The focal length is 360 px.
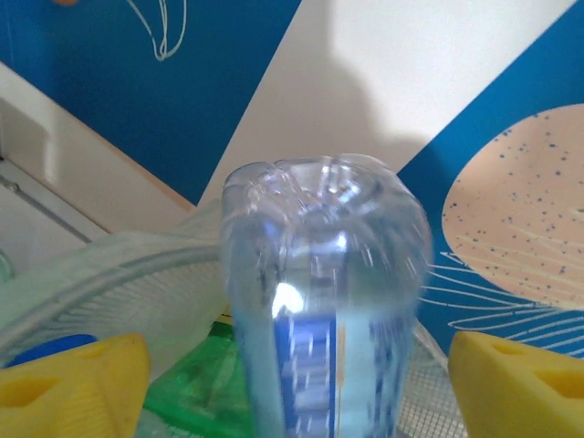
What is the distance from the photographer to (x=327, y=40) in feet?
0.76

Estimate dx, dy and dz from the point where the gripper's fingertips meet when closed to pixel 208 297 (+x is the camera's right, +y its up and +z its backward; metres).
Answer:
(-0.042, -0.003, -0.079)

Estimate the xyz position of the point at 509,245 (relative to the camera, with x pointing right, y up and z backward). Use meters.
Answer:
(0.162, -0.020, -0.266)

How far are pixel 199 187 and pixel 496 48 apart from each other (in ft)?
0.88

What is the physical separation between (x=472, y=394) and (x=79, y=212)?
50.1 cm

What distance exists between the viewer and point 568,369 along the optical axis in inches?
2.77

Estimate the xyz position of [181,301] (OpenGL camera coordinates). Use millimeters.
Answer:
(-50, -37, -161)

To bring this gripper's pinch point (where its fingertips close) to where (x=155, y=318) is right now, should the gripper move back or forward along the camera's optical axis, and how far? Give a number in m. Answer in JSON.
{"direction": "forward", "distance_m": 0.060}

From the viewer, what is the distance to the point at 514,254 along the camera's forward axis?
26.9cm

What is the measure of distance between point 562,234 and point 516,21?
14.6 cm

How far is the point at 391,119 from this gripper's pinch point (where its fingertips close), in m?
0.19

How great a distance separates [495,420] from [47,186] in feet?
1.76

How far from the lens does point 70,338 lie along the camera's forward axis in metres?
0.12

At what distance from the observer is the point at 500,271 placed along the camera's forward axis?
282mm

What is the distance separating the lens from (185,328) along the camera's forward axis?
0.552ft

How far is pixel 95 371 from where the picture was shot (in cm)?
7.3

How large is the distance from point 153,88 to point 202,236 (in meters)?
0.20

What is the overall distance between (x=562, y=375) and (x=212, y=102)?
281 mm

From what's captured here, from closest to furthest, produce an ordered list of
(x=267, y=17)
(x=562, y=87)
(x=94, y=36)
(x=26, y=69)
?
(x=562, y=87) → (x=267, y=17) → (x=94, y=36) → (x=26, y=69)

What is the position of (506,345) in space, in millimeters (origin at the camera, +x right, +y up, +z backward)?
(49, -29, -82)

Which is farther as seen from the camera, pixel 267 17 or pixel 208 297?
pixel 267 17

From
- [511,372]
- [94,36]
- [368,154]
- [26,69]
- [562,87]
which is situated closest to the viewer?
[511,372]

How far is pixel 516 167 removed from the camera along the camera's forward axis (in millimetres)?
232

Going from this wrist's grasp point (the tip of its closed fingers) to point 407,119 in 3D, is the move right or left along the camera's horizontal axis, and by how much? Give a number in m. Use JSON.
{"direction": "right", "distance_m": 0.076}

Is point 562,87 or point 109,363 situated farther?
point 562,87

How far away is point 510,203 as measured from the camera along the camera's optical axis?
0.25 m
